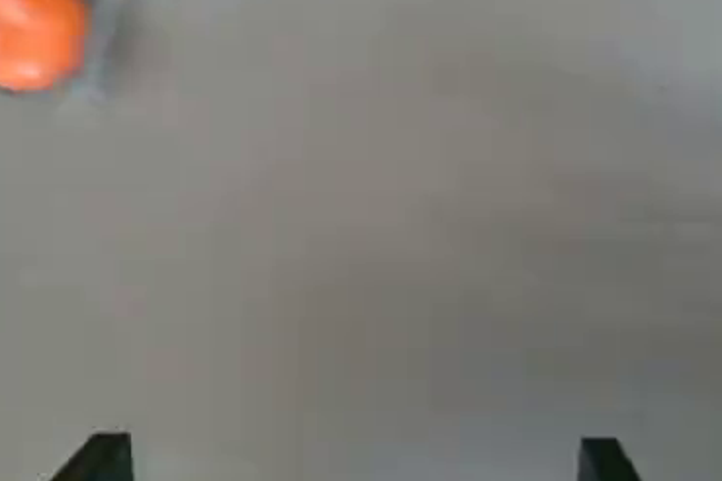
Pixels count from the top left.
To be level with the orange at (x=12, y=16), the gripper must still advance 28.7 centimetres.
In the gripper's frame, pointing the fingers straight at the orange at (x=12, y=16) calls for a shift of 21.7 centimetres to the left and 12.1 centimetres up.
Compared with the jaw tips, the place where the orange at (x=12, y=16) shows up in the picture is higher.
